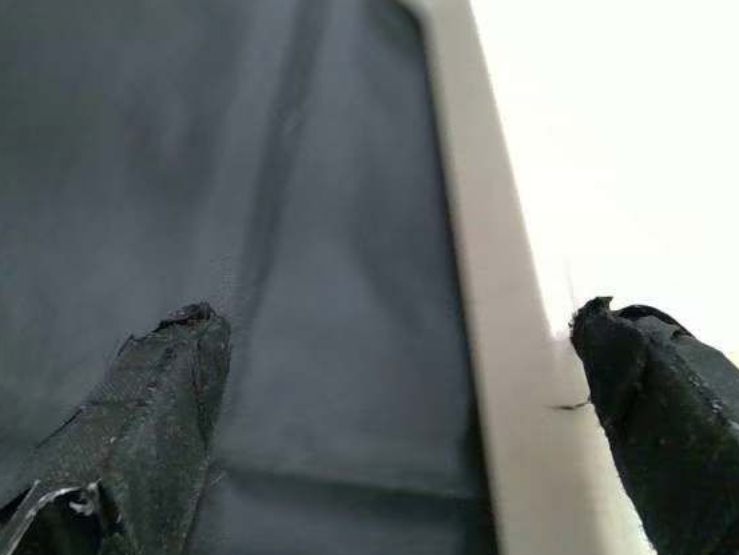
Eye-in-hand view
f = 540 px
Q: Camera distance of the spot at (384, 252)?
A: It's 6.8 inches away.
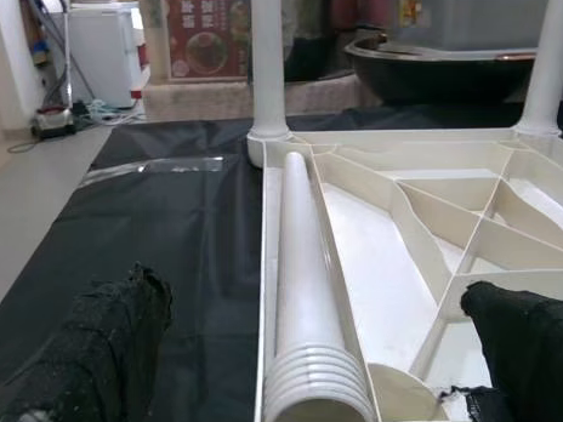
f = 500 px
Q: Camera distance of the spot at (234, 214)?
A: It's 18.9 inches away.
